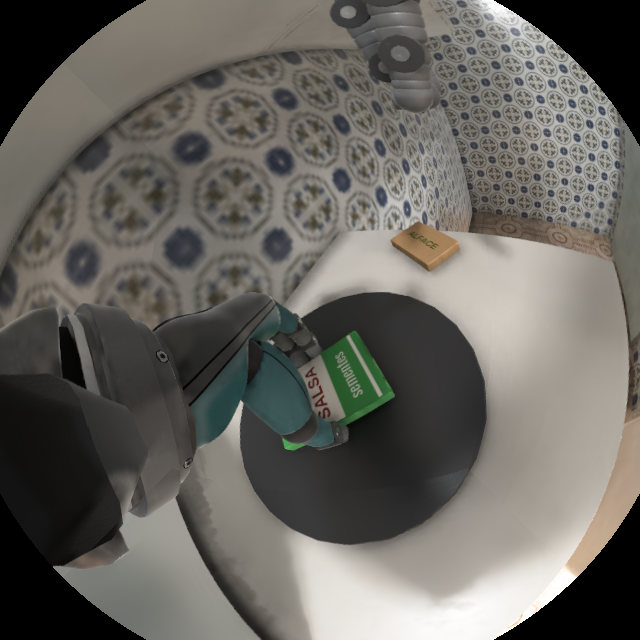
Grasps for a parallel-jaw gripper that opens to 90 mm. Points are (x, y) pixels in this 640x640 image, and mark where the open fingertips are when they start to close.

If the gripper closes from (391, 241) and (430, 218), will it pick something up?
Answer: No

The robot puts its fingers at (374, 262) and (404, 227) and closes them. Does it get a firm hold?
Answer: No

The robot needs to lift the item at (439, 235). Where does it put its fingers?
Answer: [[399, 261], [442, 230]]

